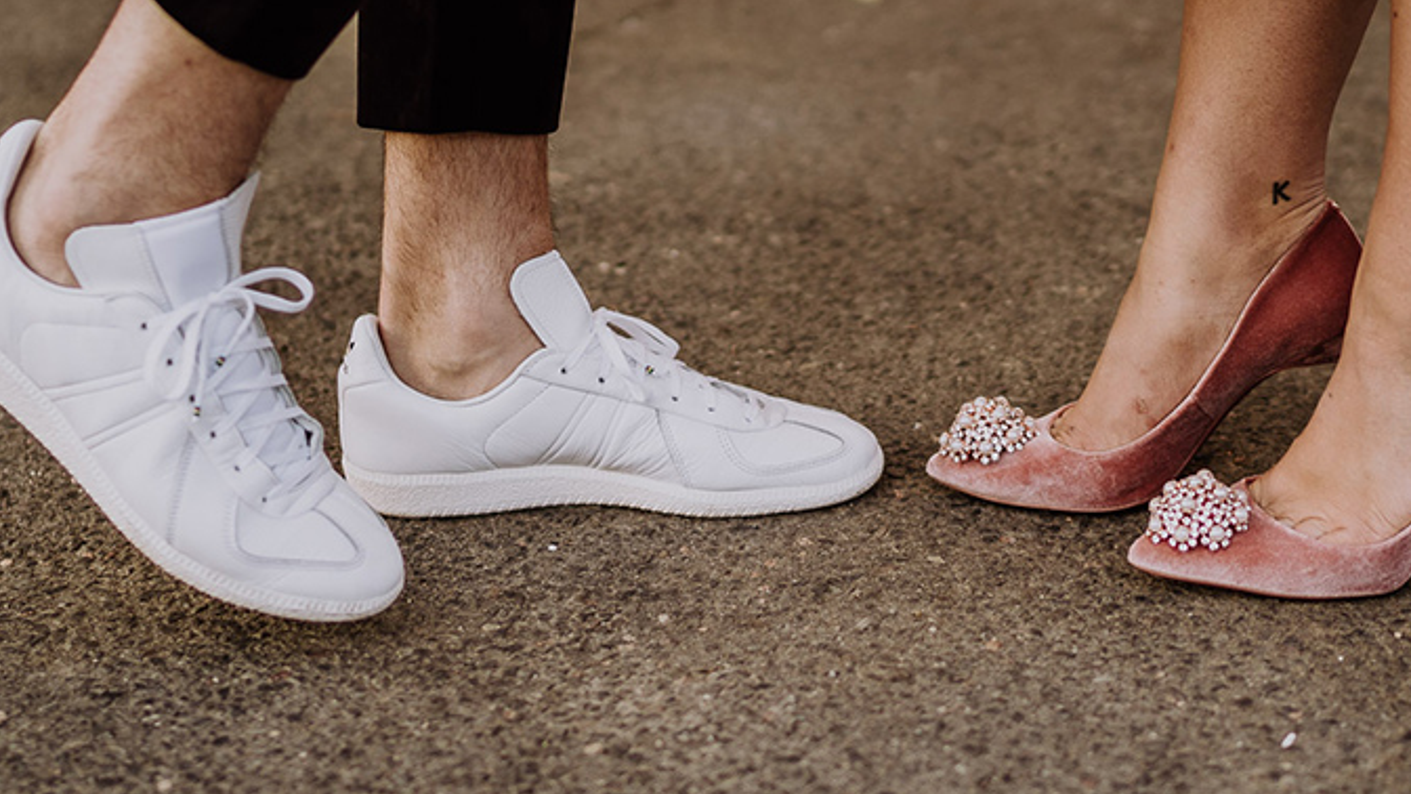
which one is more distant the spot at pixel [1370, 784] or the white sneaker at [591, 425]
The white sneaker at [591, 425].

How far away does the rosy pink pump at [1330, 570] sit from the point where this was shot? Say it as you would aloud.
One hundred twenty-one centimetres.

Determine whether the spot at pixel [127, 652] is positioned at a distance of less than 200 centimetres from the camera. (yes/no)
Yes.

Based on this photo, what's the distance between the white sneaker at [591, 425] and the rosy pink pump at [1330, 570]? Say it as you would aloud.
Thirty-seven centimetres.

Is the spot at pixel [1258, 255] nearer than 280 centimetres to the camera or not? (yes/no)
Yes.

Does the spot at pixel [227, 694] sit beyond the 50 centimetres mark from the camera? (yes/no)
Yes.

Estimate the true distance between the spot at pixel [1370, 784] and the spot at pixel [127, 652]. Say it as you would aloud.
Fifty-seven centimetres.

